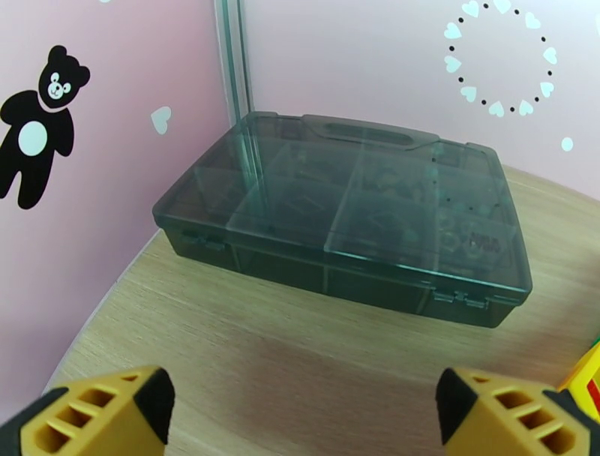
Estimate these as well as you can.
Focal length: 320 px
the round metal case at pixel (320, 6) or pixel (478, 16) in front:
no round metal case in view
depth of pixel (204, 399):
19 centimetres
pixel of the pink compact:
pink compact not found
pixel of the closed dark grey organizer case:
(344, 217)
